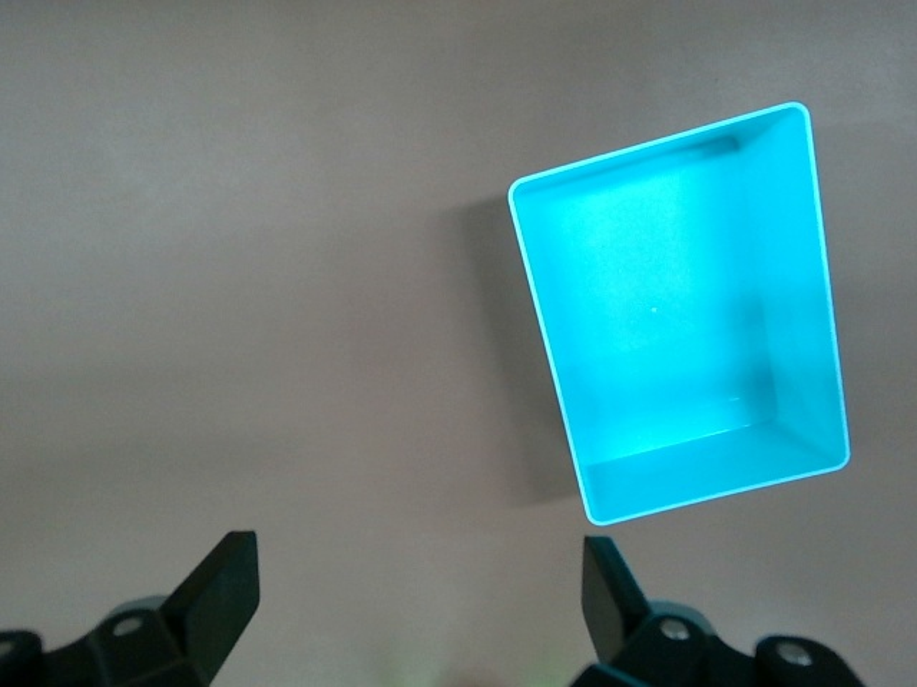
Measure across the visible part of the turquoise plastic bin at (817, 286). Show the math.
Physical span ≈ 25.4 cm
Edge pixels: (547, 353), (829, 282)
Span in pixels = √((829 − 547)² + (353 − 282)²) = 291 px
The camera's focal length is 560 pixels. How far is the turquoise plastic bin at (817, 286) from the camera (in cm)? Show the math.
Distance = focal length × physical span / span in pixels = 560 × 25.4 / 291 = 48.9 cm
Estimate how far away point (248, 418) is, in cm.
59.9
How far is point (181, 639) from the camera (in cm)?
11.2
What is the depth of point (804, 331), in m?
0.500
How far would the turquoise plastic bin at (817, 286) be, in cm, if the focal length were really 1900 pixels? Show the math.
Distance = focal length × physical span / span in pixels = 1900 × 25.4 / 291 = 165.8 cm
